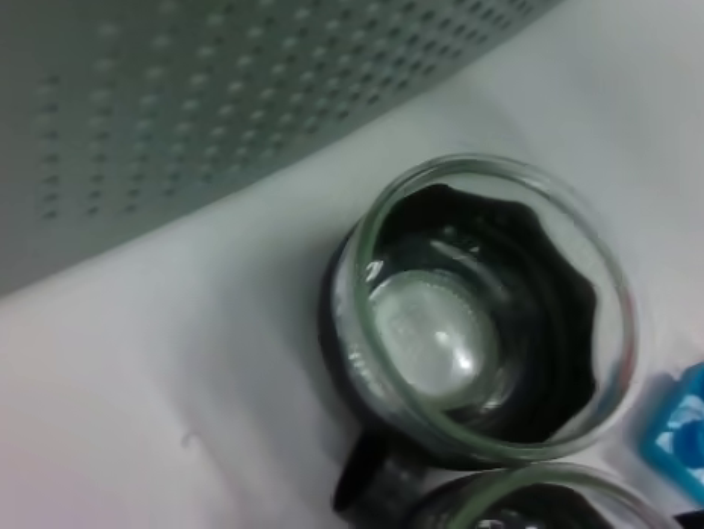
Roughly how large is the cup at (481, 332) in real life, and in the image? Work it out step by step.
Actual size ≈ 7.4 cm
Edge pixels: (403, 175), (544, 458)
Size in pixels = √((544 - 403)² + (458 - 175)²) = 316 px
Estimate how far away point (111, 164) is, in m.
0.19
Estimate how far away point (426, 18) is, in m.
0.21
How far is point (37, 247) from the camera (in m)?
0.21
